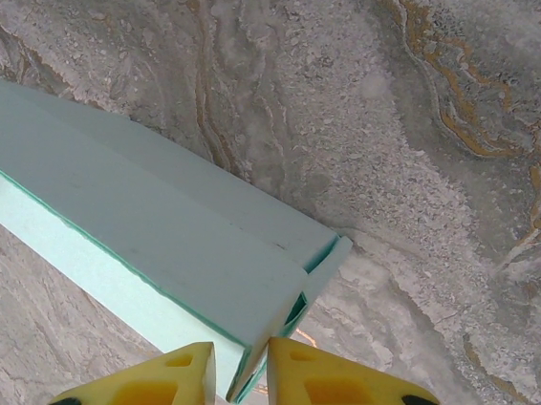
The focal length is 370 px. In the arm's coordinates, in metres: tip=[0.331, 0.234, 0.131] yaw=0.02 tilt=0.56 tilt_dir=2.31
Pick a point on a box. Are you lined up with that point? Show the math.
Box: pixel (120, 216)
Where the gripper would land: (240, 357)
Gap right in the picture ≈ -0.040 m
Gap up in the picture ≈ 0.036 m
Picture right, in the arm's axes = (cos(yaw), sin(yaw)) = (cos(0.02), sin(0.02)) = (1.000, 0.020)
Picture up, in the arm's axes = (-sin(yaw), cos(yaw)) = (-0.020, 1.000)
Move = gap right · picture right + gap up · picture up = -0.040 · (1.000, 0.020) + 0.036 · (-0.020, 1.000) = (-0.041, 0.035) m
New position = tip + move = (0.331, 0.234) + (-0.041, 0.035) = (0.290, 0.269) m
Length of the move = √((-0.041)² + 0.035²) = 0.054 m
Lined up (within 0.02 m)? 0.054 ≥ 0.02, so no
